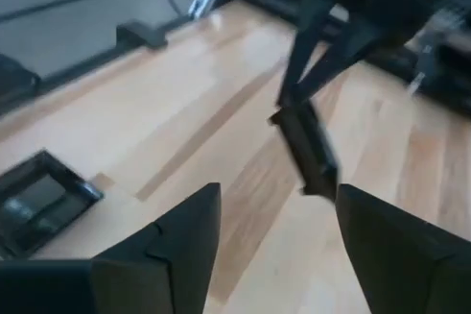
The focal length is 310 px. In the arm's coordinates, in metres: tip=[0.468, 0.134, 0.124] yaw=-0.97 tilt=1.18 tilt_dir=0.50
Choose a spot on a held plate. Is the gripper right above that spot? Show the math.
Held plate: pixel (307, 151)
Spot straight below the gripper: below the picture
Gap right in the picture ≈ 0.019 m
Gap up in the picture ≈ 0.037 m
Picture right, in the arm's axes = (cos(yaw), sin(yaw)) = (cos(-0.97), sin(-0.97)) = (0.565, -0.825)
Picture up, in the arm's axes = (-sin(yaw), cos(yaw)) = (0.825, 0.565)
Move = gap right × picture right + gap up × picture up = 0.019 × (0.565, -0.825) + 0.037 × (0.825, 0.565) = (0.041, 0.005) m
New position = tip + move = (0.468, 0.134) + (0.041, 0.005) = (0.509, 0.139) m
Length of the move = √(0.041² + 0.005²) = 0.041 m
Lined up (within 0.02 m)? 0.041 ≥ 0.02, so no
